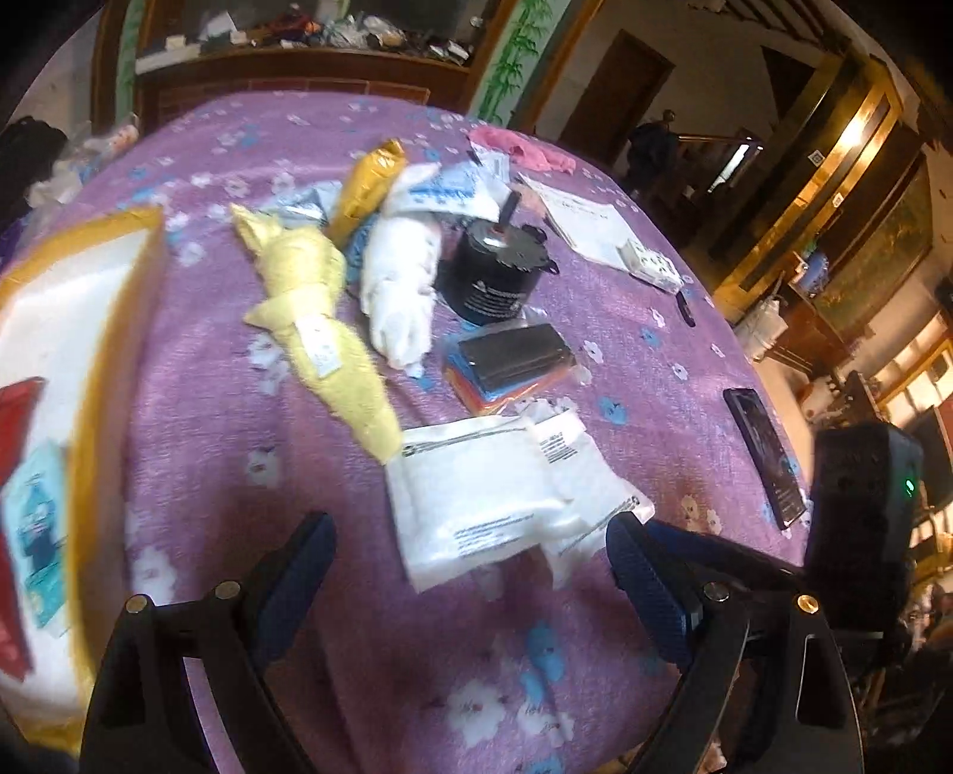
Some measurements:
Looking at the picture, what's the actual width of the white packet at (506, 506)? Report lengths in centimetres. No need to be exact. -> about 8 centimetres
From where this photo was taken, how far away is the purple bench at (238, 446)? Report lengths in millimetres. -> about 149 millimetres
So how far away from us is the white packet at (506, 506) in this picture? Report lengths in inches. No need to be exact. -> about 6 inches
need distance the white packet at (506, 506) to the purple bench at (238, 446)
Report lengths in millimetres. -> about 128 millimetres
